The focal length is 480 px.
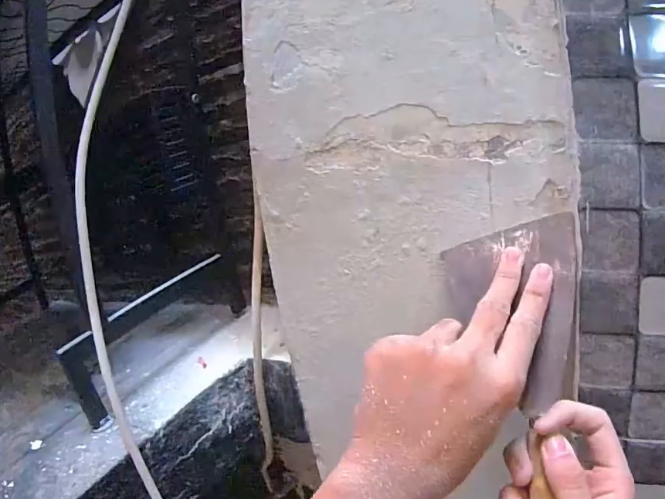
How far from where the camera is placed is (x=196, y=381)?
442mm

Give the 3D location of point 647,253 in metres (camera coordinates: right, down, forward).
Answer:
(0.188, -0.004, 0.241)

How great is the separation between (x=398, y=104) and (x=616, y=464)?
275 millimetres

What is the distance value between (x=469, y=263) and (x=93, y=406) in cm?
36.6

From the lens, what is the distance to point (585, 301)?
27.0 cm

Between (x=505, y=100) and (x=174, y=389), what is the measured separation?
1.262 feet

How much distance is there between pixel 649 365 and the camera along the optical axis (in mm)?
251

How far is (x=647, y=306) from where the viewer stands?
246mm

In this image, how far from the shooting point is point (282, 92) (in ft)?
1.213

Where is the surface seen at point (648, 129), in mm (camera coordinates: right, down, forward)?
(178, -79, 228)

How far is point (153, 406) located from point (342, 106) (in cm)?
31.1

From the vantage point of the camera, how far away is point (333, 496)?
0.220 meters

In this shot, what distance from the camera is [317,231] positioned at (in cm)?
38.2

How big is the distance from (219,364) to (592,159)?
1.268ft

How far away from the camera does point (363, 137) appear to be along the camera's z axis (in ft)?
1.124

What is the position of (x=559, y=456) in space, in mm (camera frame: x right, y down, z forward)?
(121, 112, 218)

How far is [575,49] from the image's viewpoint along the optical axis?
241 millimetres
